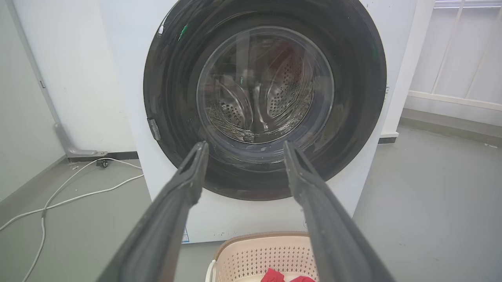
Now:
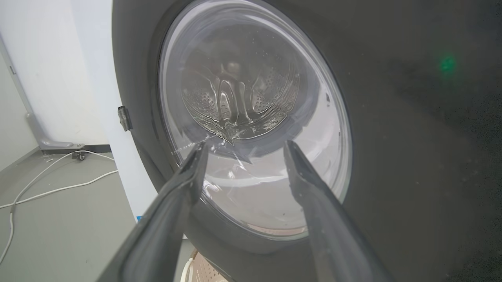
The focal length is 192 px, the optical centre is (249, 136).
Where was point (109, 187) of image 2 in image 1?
[132, 192]
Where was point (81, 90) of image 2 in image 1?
[105, 101]
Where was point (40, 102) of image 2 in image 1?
[67, 113]
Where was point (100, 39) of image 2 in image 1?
[129, 55]
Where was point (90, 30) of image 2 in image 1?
[120, 47]
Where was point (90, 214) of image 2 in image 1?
[114, 218]
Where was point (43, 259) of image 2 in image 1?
[72, 262]
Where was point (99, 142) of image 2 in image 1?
[121, 150]
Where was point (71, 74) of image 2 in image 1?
[95, 86]
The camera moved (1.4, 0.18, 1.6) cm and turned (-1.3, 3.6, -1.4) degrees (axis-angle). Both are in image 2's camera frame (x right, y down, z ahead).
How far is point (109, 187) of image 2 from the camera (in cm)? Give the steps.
In image 1: (132, 192)
Lens distortion: small
Without the rotation = (132, 192) rotated by (1.3, -3.6, 1.4) degrees = (114, 186)
Disparity in x = 114 - 109 = 5 px, too small to triangulate
Depth by eye ~ 83.4 cm
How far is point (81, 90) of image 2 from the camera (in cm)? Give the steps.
In image 1: (105, 101)
Lens distortion: small
Without the rotation = (105, 101) rotated by (1.3, -3.6, 1.4) degrees = (85, 91)
Disparity in x = 85 - 81 = 4 px, too small to triangulate
Depth by eye ~ 88.5 cm
